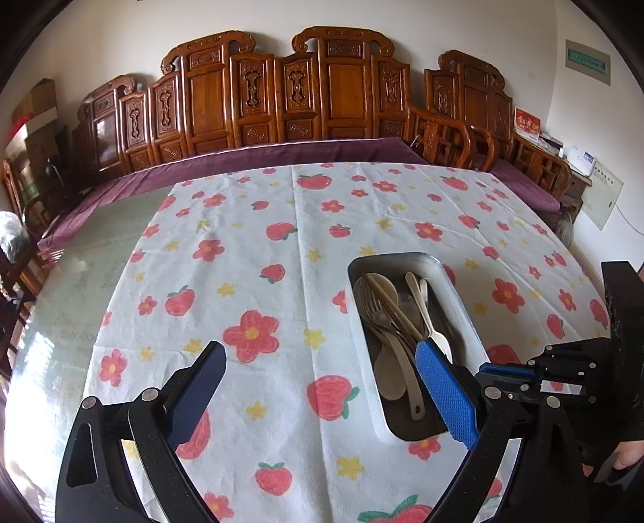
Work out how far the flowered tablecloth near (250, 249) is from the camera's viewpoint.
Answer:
about 15.0 inches
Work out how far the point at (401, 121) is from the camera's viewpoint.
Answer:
about 42.6 inches
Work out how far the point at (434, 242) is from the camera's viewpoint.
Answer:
about 15.6 inches
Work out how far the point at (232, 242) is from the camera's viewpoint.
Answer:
about 15.5 inches
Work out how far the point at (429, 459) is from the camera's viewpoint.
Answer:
about 6.9 inches
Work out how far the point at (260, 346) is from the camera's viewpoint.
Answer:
about 10.6 inches
